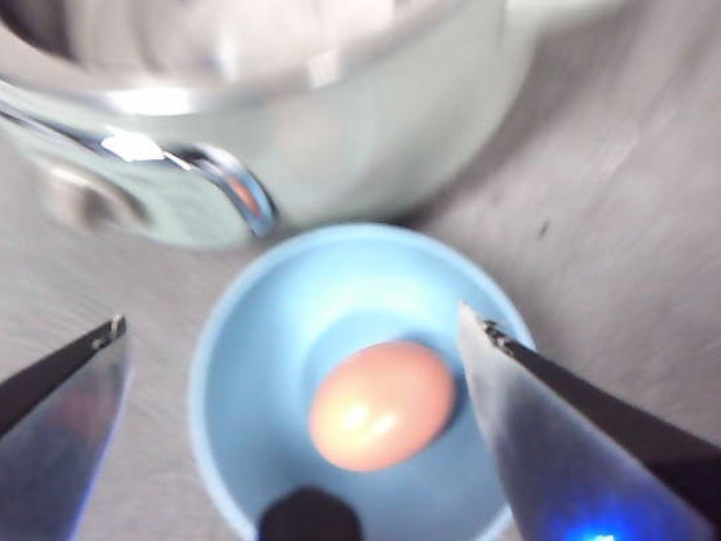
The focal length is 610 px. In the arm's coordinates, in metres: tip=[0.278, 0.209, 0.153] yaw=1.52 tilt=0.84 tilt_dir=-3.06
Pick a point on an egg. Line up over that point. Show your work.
Egg: pixel (384, 405)
Where the gripper would land: (334, 408)
Error right in the picture ≈ 0.018 m
Error up in the picture ≈ 0.001 m
Picture right, in the arm's axes = (cos(yaw), sin(yaw)) = (cos(1.52), sin(1.52)) = (0.051, 0.999)
Picture up, in the arm's axes = (-sin(yaw), cos(yaw)) = (-0.999, 0.051)
Move = error right · picture right + error up · picture up = 0.018 · (0.051, 0.999) + 0.001 · (-0.999, 0.051) = (0.000, 0.018) m
Target = tip + move = (0.278, 0.209) + (0.000, 0.018) = (0.278, 0.227) m
Length of the move = √(0.000² + 0.018²) = 0.018 m
Lined up already (within 0.02 m)? 0.018 < 0.02, so yes
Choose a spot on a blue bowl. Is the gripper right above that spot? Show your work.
Blue bowl: pixel (250, 339)
Where the gripper would land: (334, 408)
Error right in the picture ≈ -0.032 m
Error up in the picture ≈ 0.027 m
Picture right, in the arm's axes = (cos(yaw), sin(yaw)) = (cos(1.52), sin(1.52)) = (0.051, 0.999)
Picture up, in the arm's axes = (-sin(yaw), cos(yaw)) = (-0.999, 0.051)
Move = error right · picture right + error up · picture up = -0.032 · (0.051, 0.999) + 0.027 · (-0.999, 0.051) = (-0.029, -0.031) m
Target = tip + move = (0.278, 0.209) + (-0.029, -0.031) = (0.249, 0.178) m
Length of the move = √((-0.029)² + (-0.031)²) = 0.042 m
Lined up (within 0.02 m)? 0.042 ≥ 0.02, so no
